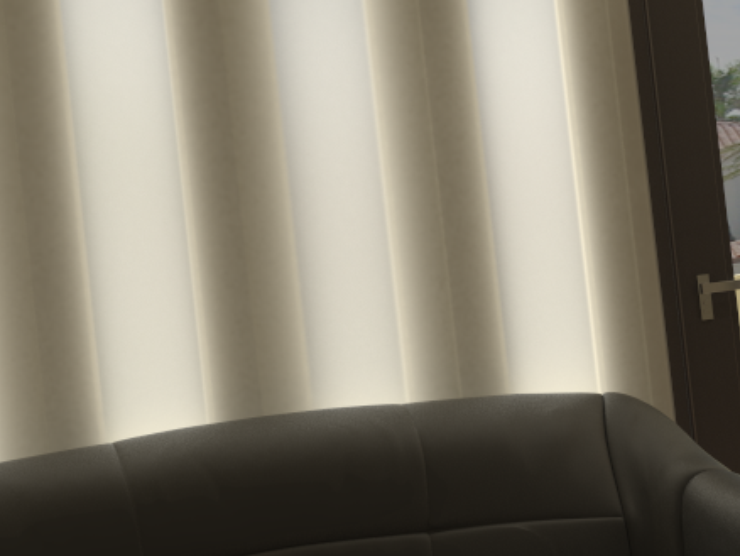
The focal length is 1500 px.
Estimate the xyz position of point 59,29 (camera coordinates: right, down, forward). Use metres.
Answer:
(-0.79, -0.64, 3.83)

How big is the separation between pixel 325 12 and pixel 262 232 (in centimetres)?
62

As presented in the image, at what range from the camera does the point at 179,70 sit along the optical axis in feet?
12.8

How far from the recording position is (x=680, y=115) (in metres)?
4.32

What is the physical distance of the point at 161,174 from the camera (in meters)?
3.88

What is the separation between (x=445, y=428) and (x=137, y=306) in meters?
0.85

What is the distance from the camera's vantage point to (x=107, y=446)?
3.59 metres

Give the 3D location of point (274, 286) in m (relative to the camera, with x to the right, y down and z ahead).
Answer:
(-0.25, 0.02, 3.95)

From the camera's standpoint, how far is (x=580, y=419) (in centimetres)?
382

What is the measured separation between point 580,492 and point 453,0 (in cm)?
138

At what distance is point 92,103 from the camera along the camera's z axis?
12.6 feet

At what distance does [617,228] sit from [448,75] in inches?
25.5

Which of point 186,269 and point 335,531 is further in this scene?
point 186,269

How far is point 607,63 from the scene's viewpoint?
4216 millimetres

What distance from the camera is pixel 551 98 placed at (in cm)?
417

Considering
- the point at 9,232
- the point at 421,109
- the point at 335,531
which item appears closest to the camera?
the point at 335,531

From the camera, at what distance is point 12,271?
149 inches

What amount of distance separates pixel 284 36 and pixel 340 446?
1.12 metres

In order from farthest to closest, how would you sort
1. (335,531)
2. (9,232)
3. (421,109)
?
(421,109), (9,232), (335,531)

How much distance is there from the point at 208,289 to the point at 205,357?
0.18 meters

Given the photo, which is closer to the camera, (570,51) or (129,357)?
(129,357)

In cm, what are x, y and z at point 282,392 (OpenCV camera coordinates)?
(-23, 30, 395)

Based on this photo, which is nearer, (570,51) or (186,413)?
(186,413)
